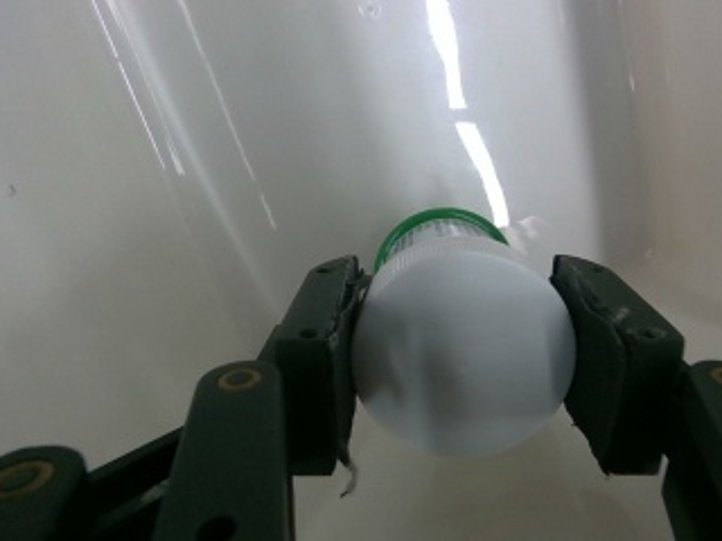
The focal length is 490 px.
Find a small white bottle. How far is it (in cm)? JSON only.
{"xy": [459, 364], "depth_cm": 8.6}
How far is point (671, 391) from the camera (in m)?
0.073
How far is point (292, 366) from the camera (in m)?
0.074
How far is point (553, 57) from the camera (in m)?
0.155
